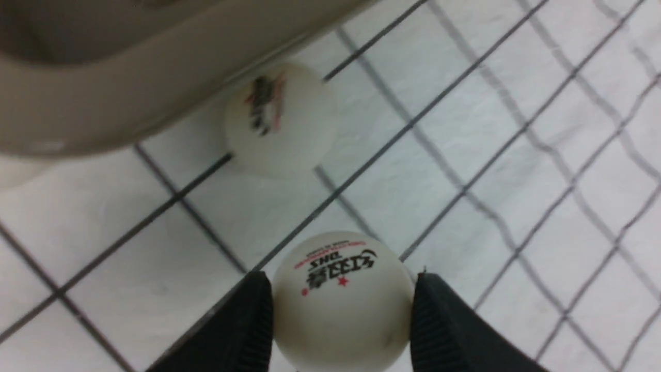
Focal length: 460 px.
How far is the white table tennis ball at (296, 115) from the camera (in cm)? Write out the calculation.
Real size ≈ 4.1 cm
Endpoints: (232, 151), (333, 96)
Size in pixels = √((333 − 232)² + (151 − 96)²) = 115 px
Depth = focal length × real size / size in pixels = 460 × 4.1 / 115 = 16.4 cm
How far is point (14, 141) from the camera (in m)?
0.080
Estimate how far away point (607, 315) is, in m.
0.227
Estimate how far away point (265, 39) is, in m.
0.098
